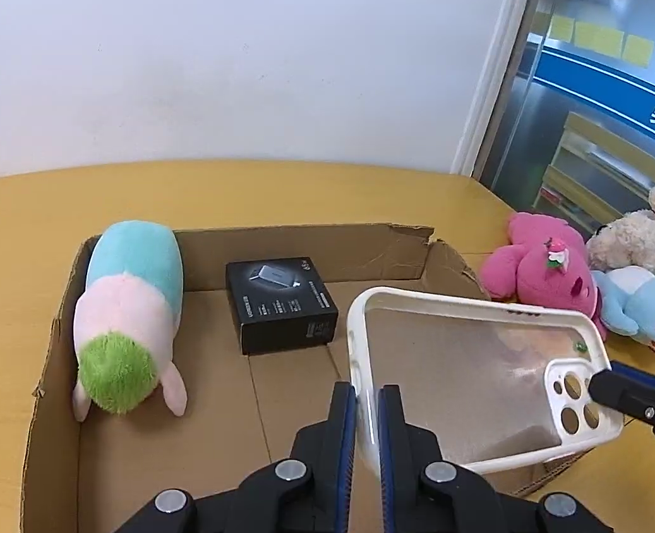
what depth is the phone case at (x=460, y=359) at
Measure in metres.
0.164 meters
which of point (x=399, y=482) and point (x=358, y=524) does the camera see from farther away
point (x=358, y=524)
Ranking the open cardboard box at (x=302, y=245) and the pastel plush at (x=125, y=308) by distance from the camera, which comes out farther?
the open cardboard box
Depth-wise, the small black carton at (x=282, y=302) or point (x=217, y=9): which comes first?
the small black carton at (x=282, y=302)
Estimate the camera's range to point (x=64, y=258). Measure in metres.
0.460 meters
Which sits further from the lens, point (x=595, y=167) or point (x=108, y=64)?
point (x=595, y=167)
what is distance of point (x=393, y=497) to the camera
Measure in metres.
0.070 meters
